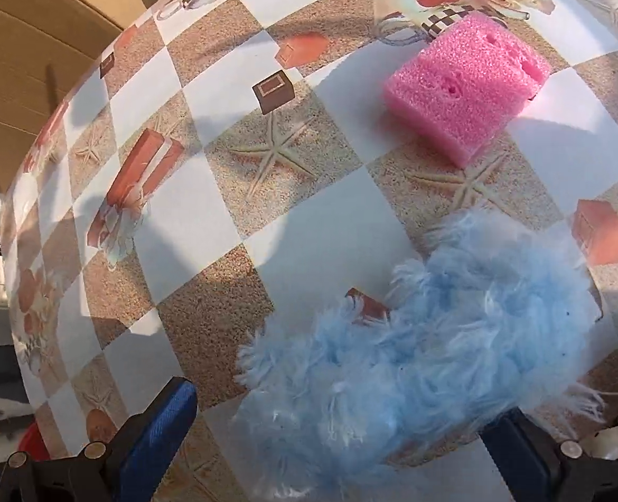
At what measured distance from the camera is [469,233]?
10.8 centimetres

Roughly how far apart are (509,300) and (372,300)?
0.056 m

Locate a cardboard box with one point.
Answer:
[23, 49]

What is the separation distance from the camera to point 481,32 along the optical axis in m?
0.106

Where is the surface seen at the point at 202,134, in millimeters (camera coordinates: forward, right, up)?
(172, -62, 68)

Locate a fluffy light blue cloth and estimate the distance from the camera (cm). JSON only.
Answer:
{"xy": [419, 345], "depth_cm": 9.5}

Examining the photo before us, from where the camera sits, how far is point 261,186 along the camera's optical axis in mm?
153

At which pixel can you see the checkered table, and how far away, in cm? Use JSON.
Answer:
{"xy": [245, 223], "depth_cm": 15.3}

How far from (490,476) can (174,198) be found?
212 millimetres

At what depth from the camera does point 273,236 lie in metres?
0.147

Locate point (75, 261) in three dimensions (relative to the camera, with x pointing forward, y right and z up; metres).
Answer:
(0.203, -0.180, -0.002)

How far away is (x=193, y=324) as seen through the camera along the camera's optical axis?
6.13 inches

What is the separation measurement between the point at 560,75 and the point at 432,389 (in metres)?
0.164

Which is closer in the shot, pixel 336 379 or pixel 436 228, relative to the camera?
pixel 336 379

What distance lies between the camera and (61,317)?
20.5cm

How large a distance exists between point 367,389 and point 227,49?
20.8 centimetres

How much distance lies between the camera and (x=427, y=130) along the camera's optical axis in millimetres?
119

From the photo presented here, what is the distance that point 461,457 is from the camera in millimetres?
104

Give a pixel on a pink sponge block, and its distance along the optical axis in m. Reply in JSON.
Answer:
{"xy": [467, 86], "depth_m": 0.108}

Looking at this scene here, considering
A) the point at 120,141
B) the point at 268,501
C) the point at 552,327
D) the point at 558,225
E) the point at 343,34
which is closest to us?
the point at 552,327

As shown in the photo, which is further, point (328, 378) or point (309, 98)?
point (309, 98)
